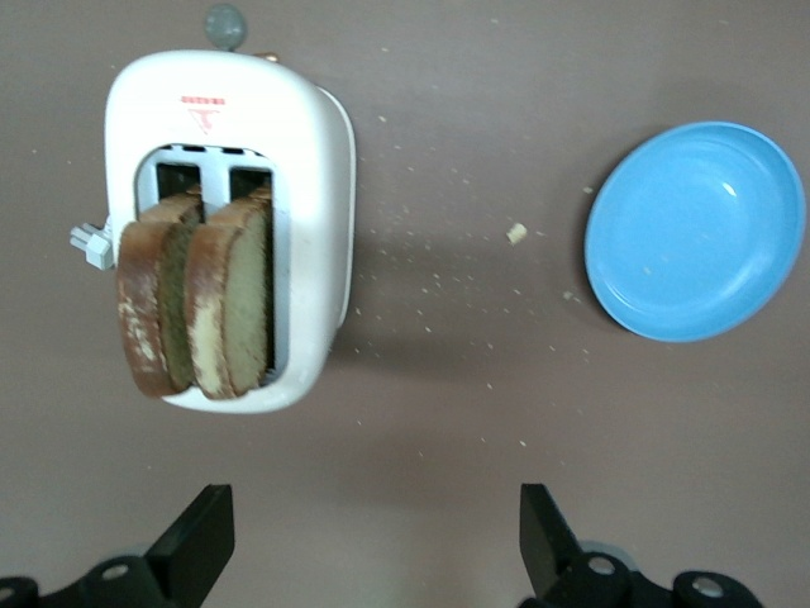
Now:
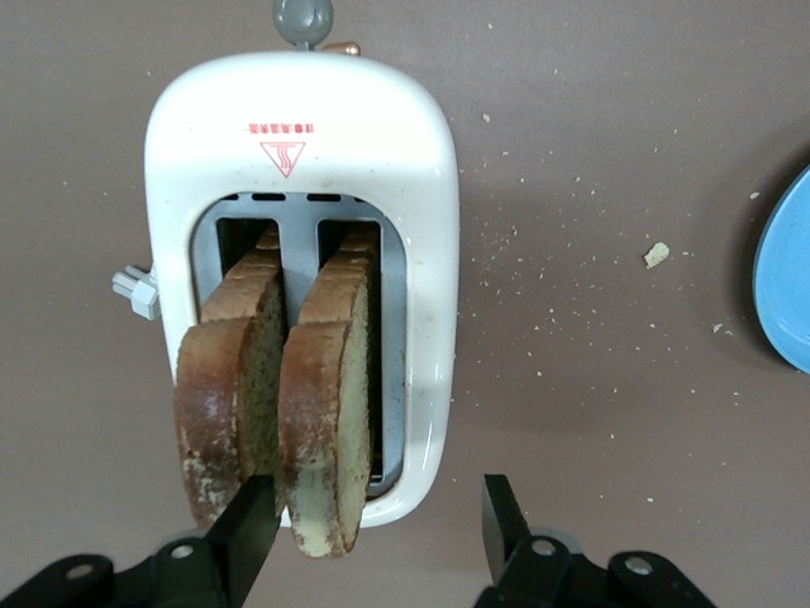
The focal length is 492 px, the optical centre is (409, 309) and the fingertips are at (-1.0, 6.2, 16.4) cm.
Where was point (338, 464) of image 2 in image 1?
[226, 316]
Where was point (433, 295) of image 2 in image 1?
[309, 224]
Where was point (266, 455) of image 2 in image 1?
[179, 323]
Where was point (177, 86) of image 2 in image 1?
[130, 69]
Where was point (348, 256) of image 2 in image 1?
[253, 198]
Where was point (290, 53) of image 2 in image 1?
[213, 52]
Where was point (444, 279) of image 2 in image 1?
[319, 213]
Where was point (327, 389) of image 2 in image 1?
[218, 259]
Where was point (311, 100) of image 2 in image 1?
[225, 83]
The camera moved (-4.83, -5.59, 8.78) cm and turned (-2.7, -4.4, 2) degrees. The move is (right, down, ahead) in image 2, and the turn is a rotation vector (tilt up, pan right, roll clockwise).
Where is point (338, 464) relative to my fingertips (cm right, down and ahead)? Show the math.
Same point in image 1: (226, 316)
Lens distortion: small
Corrected for the turn = (226, 316) rotated by (2.7, 4.4, -2) degrees = (268, 298)
Parallax in y = 298 - 464 = -166 px
Pixels from centre = 298 - 309 = -11 px
Depth = (focal length * move down - pixels from centre * move ahead) / parallax = (492 * (-5.59) - (-11) * 8.78) / (-166) = (-2750.28 - (-96.58)) / (-166) = -2653.7 / (-166) = 16.0 cm
Right of the camera = (x - centre x) * depth / focal length = (338 - 409) * 16.0 / 492 = -2.3 cm
Down from the camera = (y - centre y) * depth / focal length = (464 - 309) * 16.0 / 492 = 5.0 cm
From the fingertips = (right, down, depth) - fingertips = (-2.3, 5.0, 16.0) - (-1.0, 6.2, 16.4) = (-1.3, -1.2, -0.4) cm
Between the fingers? maybe
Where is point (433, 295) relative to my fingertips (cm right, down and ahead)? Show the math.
Same point in image 1: (309, 224)
Lens distortion: small
Corrected for the turn = (309, 224) rotated by (2.7, 4.4, -2) degrees = (344, 204)
Parallax in y = 204 - 295 = -91 px
Pixels from centre = 204 - 309 = -105 px
Depth = (focal length * move down - pixels from centre * move ahead) / parallax = (492 * (-5.59) - (-105) * 8.78) / (-91) = (-2750.28 - (-921.9)) / (-91) = -1828.38 / (-91) = 20.1 cm
Right of the camera = (x - centre x) * depth / focal length = (433 - 409) * 20.1 / 492 = 1.0 cm
Down from the camera = (y - centre y) * depth / focal length = (295 - 309) * 20.1 / 492 = -0.6 cm
From the fingertips = (right, down, depth) - fingertips = (1.0, -0.6, 20.1) - (-1.0, 6.2, 16.4) = (2.0, -6.8, 3.7) cm
Between the fingers? no
